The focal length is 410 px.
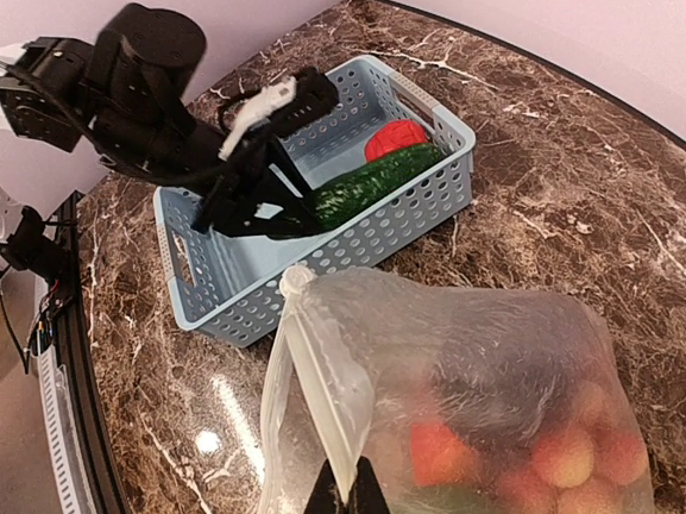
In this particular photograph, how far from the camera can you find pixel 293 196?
1.044 ft

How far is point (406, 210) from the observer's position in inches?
13.19

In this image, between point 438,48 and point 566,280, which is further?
point 438,48

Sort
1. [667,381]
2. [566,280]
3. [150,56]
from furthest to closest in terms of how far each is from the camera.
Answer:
[566,280], [667,381], [150,56]

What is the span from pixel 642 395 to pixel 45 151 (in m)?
0.965

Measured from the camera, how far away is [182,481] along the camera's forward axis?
0.335 metres

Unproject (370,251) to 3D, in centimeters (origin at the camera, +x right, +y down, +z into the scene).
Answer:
(2.4, -0.5, 35.6)

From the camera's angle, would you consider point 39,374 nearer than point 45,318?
Yes

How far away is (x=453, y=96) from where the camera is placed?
46.3cm

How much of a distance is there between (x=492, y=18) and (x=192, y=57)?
47.2 cm

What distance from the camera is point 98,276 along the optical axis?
54.0 centimetres

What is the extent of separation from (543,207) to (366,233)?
0.565ft

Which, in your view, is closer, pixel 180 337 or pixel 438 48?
pixel 180 337

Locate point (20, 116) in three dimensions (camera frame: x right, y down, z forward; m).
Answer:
(-0.245, -0.109, 0.230)

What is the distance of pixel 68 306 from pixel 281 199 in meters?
0.452

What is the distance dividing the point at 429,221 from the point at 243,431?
258 mm

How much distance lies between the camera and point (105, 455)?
0.378 m

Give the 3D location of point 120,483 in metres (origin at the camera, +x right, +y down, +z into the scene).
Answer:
(-0.245, 0.247, 0.353)

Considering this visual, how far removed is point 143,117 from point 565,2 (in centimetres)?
46.6

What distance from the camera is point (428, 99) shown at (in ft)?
1.156

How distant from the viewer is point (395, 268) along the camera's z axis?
14.74 inches

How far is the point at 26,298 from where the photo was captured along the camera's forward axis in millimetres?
604

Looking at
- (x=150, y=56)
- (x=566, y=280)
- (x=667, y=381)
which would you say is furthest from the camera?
(x=566, y=280)
